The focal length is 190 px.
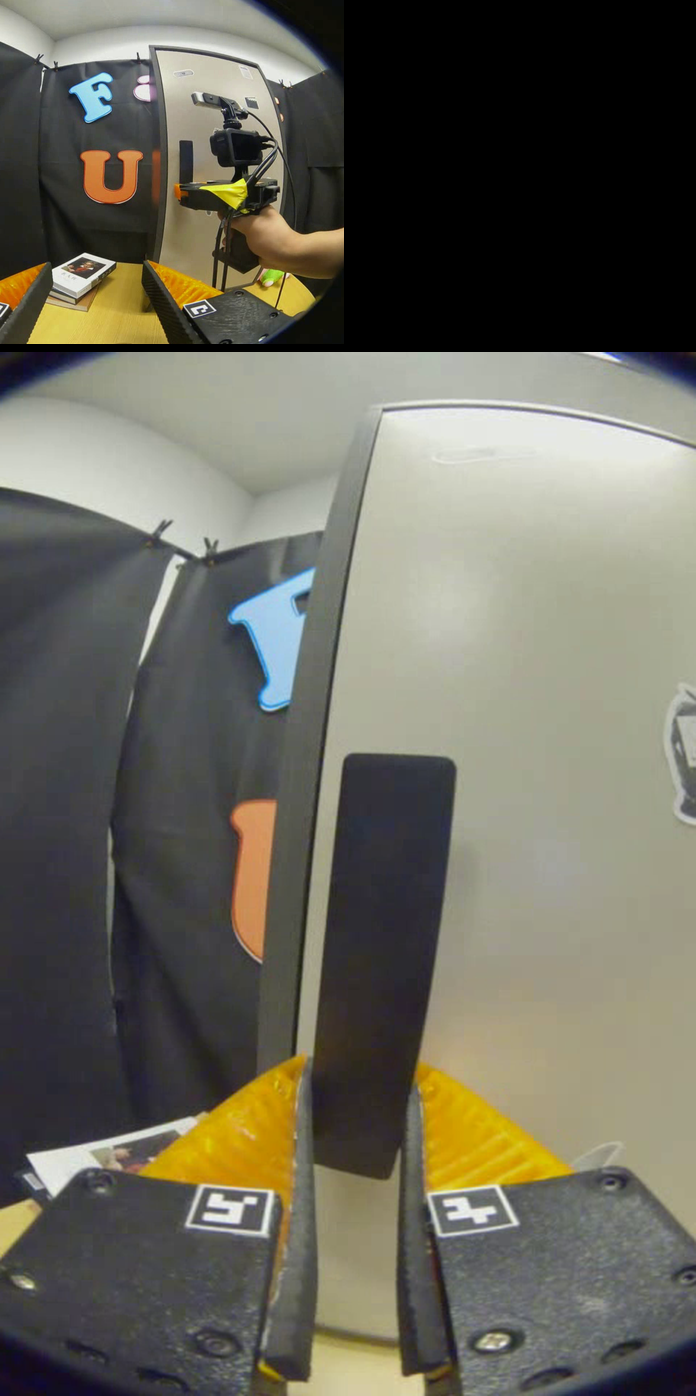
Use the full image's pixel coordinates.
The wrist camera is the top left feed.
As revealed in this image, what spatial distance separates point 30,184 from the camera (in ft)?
2.29

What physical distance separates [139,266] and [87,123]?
889mm

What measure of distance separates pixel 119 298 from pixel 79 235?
1.492 ft

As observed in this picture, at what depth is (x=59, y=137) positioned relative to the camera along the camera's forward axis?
0.82m

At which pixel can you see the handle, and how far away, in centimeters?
(186,160), 42.2 centimeters

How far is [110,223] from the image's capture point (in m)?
0.82

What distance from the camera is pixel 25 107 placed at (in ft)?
2.20

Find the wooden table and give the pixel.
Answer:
[82,331]

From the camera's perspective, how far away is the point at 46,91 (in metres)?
0.83

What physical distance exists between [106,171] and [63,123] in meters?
0.40

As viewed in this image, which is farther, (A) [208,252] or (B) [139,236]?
(B) [139,236]

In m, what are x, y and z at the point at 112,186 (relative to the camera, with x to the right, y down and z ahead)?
(-0.288, 0.082, 0.843)

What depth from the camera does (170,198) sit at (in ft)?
1.40

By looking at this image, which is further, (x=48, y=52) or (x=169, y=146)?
(x=48, y=52)

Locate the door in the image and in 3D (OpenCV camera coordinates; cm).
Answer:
[203, 113], at (9.2, -16.7, 44.8)

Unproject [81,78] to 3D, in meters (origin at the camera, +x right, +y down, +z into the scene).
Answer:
(-0.486, -0.677, 0.891)

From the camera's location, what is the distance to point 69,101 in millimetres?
865

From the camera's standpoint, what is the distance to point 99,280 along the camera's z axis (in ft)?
1.60

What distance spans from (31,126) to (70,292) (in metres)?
0.91

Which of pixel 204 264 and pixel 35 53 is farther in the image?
pixel 35 53
